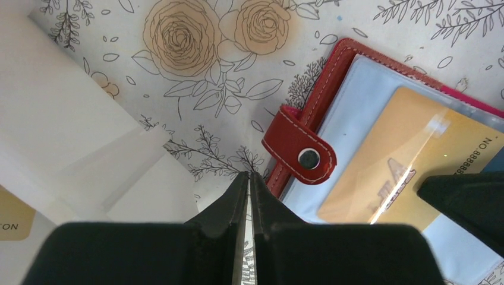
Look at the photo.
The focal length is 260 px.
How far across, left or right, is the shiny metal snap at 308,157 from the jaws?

2.7 cm to the right

